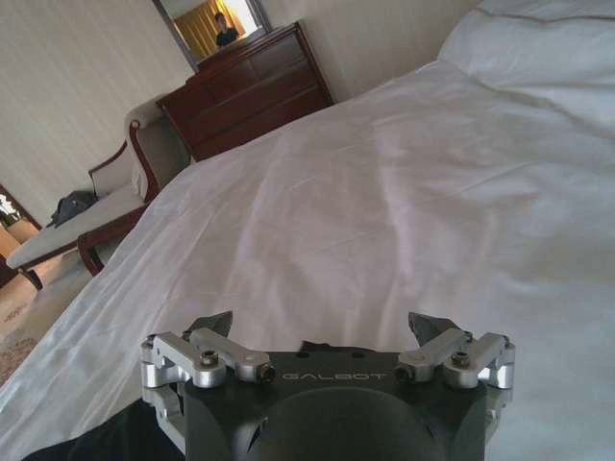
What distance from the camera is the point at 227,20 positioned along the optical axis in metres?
2.749

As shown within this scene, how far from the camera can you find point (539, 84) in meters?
0.604

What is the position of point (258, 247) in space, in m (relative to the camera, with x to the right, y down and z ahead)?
(-0.074, 0.021, 0.630)

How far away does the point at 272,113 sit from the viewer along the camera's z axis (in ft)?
8.736

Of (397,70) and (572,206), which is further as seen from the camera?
(397,70)

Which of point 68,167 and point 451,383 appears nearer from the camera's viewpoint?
point 451,383

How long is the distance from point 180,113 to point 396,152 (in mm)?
2402

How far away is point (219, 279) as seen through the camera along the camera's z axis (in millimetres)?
603

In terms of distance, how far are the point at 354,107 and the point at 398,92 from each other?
5.33 inches

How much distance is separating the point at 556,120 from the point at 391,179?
24.0cm

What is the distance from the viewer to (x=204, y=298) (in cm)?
57.7

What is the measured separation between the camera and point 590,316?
0.283 meters

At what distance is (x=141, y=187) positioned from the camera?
2791mm

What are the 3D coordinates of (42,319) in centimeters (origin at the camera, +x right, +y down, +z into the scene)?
(-187.8, 61.2, 270.0)

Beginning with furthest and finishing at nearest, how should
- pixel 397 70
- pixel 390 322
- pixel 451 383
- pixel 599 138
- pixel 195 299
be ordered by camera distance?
1. pixel 397 70
2. pixel 195 299
3. pixel 599 138
4. pixel 390 322
5. pixel 451 383

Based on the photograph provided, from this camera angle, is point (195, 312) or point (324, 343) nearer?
point (324, 343)

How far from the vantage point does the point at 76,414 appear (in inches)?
19.20

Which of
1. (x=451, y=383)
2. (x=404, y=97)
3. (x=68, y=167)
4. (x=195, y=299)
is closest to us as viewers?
(x=451, y=383)

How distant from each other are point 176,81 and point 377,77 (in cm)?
159.4

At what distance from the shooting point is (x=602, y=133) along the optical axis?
1.502 ft

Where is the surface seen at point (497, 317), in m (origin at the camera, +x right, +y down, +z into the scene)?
(0.165, 0.070, 0.317)

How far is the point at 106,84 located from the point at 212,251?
3.043 m
